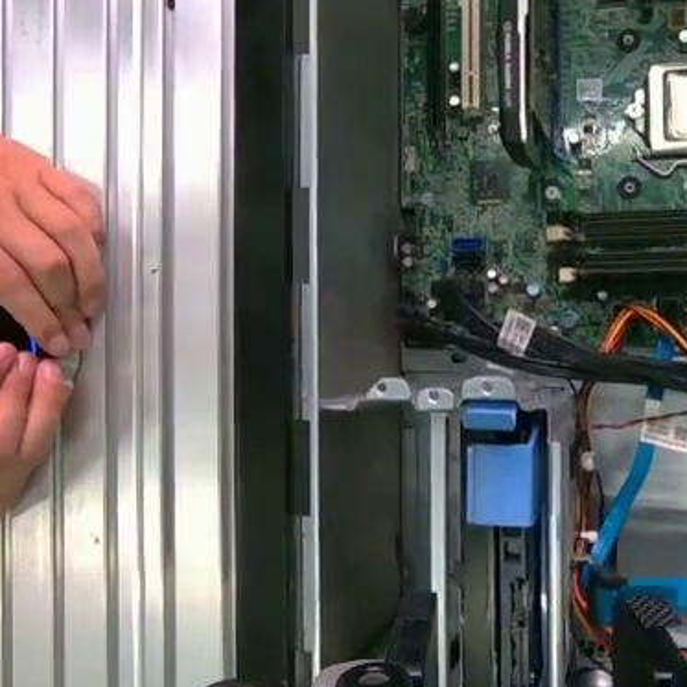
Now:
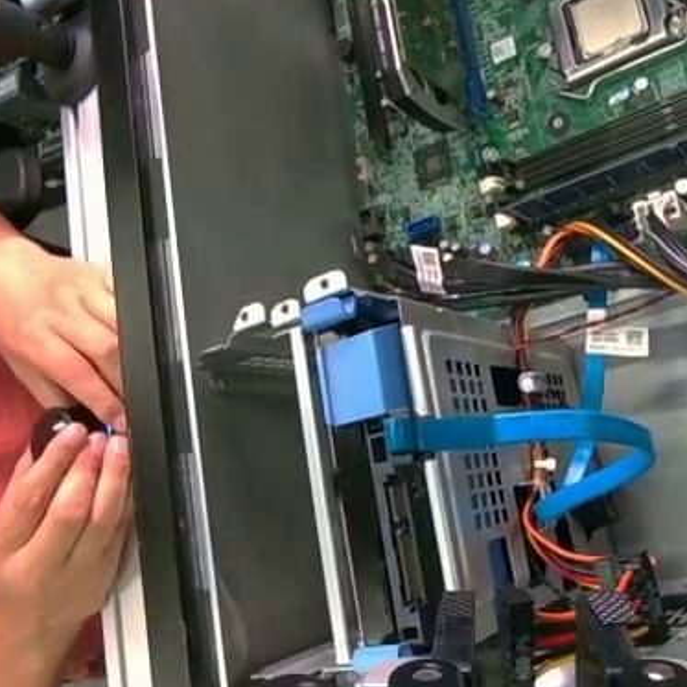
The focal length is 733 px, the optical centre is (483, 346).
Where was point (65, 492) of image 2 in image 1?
out of view
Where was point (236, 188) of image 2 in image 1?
[339, 204]
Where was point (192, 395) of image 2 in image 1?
[317, 458]
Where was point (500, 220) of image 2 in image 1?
[564, 274]
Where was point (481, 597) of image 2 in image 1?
[562, 679]
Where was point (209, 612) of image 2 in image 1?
[308, 672]
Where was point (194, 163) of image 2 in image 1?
[324, 186]
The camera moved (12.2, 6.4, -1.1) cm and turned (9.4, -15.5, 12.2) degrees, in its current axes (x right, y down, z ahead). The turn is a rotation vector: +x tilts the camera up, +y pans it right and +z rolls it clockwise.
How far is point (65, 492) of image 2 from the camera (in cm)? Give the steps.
In image 1: out of view, so can't triangulate
Estimated depth ≈ 45.2 cm
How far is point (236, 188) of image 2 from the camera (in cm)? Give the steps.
In image 1: (339, 204)
Lens distortion: small
With the camera's turn undone = (339, 204) rotated by (-9.4, 15.5, -12.2) degrees = (526, 339)
Shift in x = 526 - 236 = 290 px
Pixels from centre = 526 - 483 = 43 px
Depth = (focal length × move right - pixels from centre × move ahead) / shift = (733 × 12.2 - 43 × (-1.1)) / 290 = (8942.6 - (-47.3)) / 290 = 8989.9 / 290 = 31.0 cm
